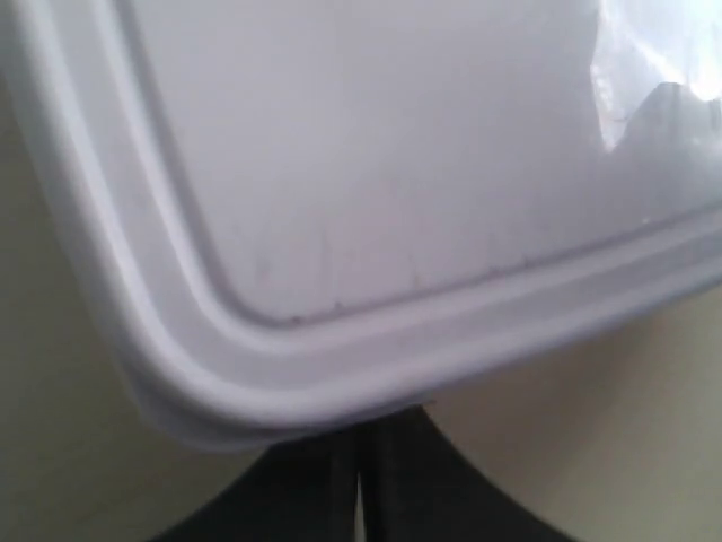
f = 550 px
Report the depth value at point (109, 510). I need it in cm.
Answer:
13 centimeters.
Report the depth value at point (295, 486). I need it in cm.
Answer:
7 centimeters.
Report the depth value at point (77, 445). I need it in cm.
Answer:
13 centimeters.
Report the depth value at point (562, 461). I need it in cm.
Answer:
18 centimeters.
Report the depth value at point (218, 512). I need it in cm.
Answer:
6 centimeters.
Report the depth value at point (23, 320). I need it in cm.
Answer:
12 centimeters.
